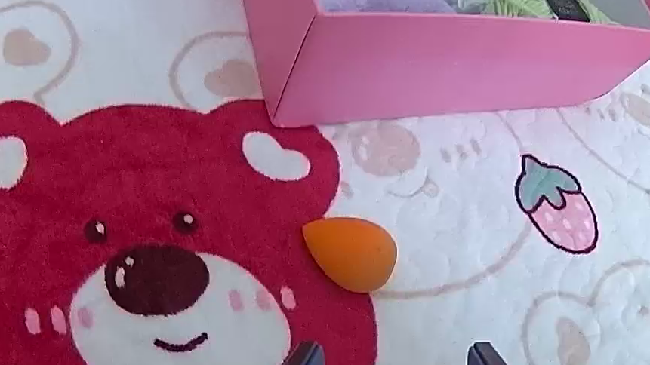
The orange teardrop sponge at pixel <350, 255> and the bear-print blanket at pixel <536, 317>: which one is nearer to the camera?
orange teardrop sponge
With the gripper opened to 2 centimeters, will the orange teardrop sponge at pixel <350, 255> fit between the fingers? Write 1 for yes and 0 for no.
0
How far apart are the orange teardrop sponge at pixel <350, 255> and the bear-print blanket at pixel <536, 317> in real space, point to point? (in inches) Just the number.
5.3
